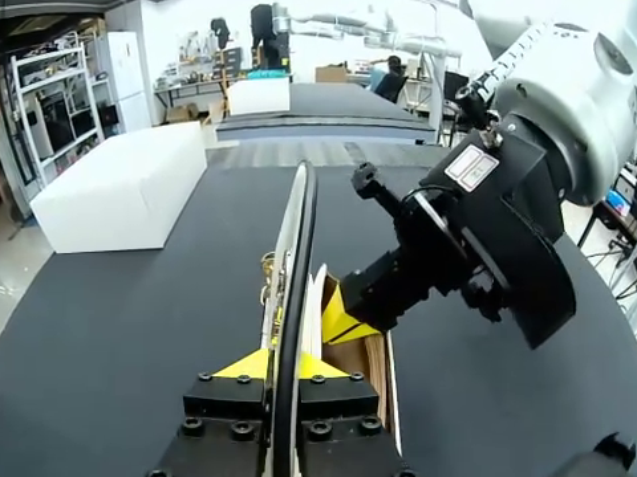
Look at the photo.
Question: Can you tell me whether the spot at pixel (41,318) or the spot at pixel (376,107) is closer to the camera? Format: JSON
Answer: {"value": "spot at pixel (41,318)"}

Question: What's the straight distance from the spot at pixel (64,179) over to the spot at pixel (206,432), in inches? Format: JSON
Answer: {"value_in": 25.7}

Question: Find the distance between the spot at pixel (82,273) and the spot at pixel (41,318). Report lengths in inches. Format: JSON
Answer: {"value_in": 5.1}

Question: Compute the depth difference, the spot at pixel (140,428) minus the spot at pixel (206,432). Report lengths in inches. Format: JSON
Answer: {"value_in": 6.0}

Question: From the camera, how far is the spot at pixel (64,179), in inches? Format: JSON
Answer: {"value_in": 16.3}

Question: Find the depth of the spot at pixel (82,273). Report lengths in inches. Format: JSON
Answer: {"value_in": 15.6}

Question: Say how far the spot at pixel (140,428) is from the spot at pixel (485,141). Report lengths in inches. Format: JSON
Answer: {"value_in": 15.8}

Question: I want to know how far the spot at pixel (485,141) is from the camera. Report lengths in inches. Format: JSON
Answer: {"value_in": 5.1}

